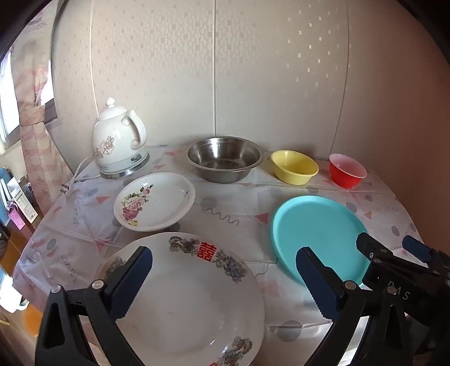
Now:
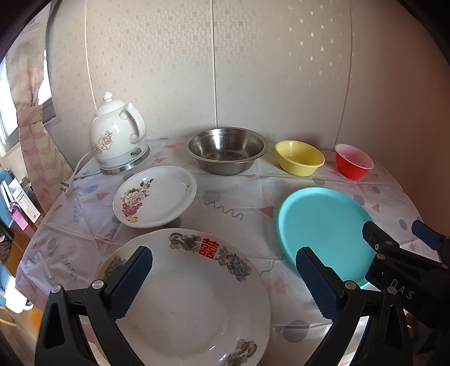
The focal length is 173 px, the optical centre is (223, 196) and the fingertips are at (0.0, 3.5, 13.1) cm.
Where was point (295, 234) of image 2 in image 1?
[289, 238]
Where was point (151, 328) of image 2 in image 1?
[149, 326]
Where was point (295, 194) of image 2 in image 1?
[290, 202]
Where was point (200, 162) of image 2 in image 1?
[198, 170]
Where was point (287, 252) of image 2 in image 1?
[281, 256]
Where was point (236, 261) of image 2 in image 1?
[233, 263]
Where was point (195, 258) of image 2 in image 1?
[193, 260]
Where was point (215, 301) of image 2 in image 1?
[212, 302]
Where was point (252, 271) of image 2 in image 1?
[247, 273]
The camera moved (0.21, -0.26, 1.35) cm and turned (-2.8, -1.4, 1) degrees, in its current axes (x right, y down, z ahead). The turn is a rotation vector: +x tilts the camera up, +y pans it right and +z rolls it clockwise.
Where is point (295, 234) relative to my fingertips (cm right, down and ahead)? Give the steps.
Same point in image 1: (289, 238)
Lens distortion: small
Corrected for the turn = (289, 238) rotated by (2.8, 1.4, -1) degrees = (294, 228)
Disparity in y = 228 - 234 = -6 px, too small to triangulate
Depth ≈ 23.9 cm
Right of the camera ≈ 10.7 cm
Down from the camera ≈ 5.6 cm
From the fingertips = (right, down, depth) - fingertips = (10.7, 5.6, 23.9) - (0.0, 3.5, 13.1) = (10.7, 2.1, 10.8) cm
If I closed now, would that point be between the fingertips? no
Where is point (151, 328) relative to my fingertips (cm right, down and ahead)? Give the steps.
Same point in image 1: (149, 326)
Lens distortion: large, but it mostly cancels out here
Corrected for the turn = (149, 326) rotated by (2.8, 1.4, -1) degrees = (158, 313)
Disparity in y = 313 - 328 = -15 px
Pixels from centre = 313 - 196 = 117 px
Depth = (focal length × move down - pixels from centre × move ahead) / disparity = (173 × (-0.26) - 117 × 1.35) / (-15) = (-44.98 - 157.95) / (-15) = -202.93 / (-15) = 13.5 cm
Right of the camera ≈ -7.9 cm
Down from the camera ≈ 14.3 cm
From the fingertips = (right, down, depth) - fingertips = (-7.9, 14.3, 13.5) - (0.0, 3.5, 13.1) = (-7.9, 10.8, 0.4) cm
If I closed now, would that point be between the fingertips? no
